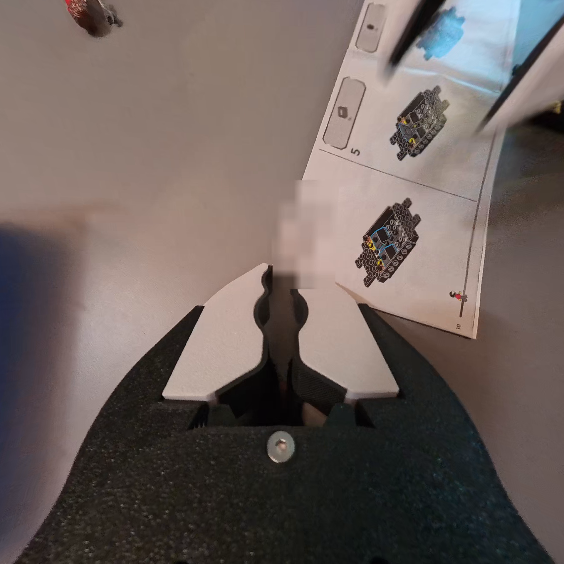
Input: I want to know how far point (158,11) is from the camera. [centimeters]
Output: It's roughly 18.9 cm from the lens.
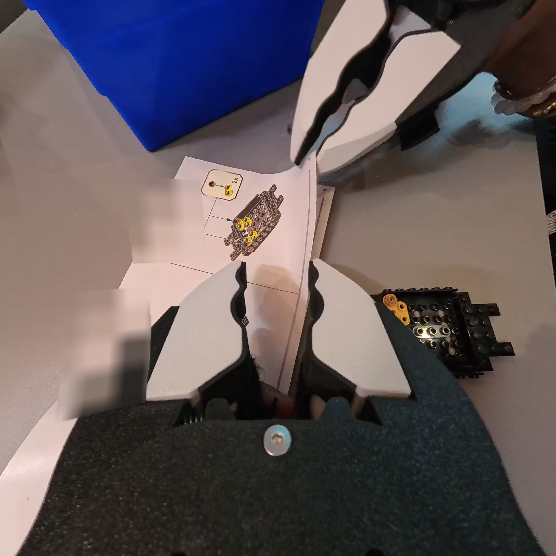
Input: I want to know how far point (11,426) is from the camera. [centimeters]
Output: It's roughly 13.3 cm from the lens.
